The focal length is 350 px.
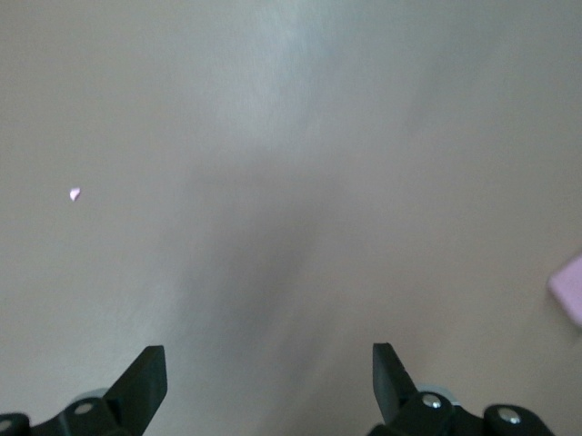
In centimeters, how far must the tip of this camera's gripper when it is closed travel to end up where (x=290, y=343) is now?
18.8

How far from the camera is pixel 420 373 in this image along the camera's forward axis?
1.179 feet

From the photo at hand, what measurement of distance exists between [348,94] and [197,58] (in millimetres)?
125

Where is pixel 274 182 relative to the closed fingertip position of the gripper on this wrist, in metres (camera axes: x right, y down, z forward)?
(-0.006, -0.092, 0.141)

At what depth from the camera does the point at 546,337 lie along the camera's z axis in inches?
14.21

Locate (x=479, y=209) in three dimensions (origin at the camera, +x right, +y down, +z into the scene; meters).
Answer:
(0.173, -0.009, 0.325)

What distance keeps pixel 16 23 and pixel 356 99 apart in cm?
26.8

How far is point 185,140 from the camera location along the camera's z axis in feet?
0.96

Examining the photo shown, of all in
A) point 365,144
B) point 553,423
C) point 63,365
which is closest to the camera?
point 365,144

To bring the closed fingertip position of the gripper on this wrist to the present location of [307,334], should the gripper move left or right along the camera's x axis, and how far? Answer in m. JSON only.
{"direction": "right", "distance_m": 0.025}

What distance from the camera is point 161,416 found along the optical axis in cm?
34.8

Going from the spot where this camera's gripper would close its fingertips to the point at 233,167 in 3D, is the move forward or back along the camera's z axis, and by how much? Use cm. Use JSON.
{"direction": "forward", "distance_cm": 13.6}

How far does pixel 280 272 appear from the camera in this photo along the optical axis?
32.4 centimetres

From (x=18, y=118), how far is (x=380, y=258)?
1.071 ft

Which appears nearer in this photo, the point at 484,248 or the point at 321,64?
the point at 321,64

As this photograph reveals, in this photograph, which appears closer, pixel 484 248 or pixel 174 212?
pixel 174 212

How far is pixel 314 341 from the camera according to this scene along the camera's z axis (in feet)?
1.12

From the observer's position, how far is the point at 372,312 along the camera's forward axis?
0.34 m

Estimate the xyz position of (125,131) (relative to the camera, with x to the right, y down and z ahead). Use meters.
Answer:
(-0.138, -0.072, 0.286)

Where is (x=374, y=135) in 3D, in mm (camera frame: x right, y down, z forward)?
(70, -72, 303)

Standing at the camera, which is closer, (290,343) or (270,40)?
(270,40)

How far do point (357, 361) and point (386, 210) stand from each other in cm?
15.6

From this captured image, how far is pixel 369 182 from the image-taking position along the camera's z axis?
31.1cm

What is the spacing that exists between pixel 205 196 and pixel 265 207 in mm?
52

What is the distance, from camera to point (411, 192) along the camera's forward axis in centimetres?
31.6

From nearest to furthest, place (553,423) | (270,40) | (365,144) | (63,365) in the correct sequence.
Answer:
(270,40) → (365,144) → (63,365) → (553,423)

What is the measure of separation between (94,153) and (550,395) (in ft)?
1.69
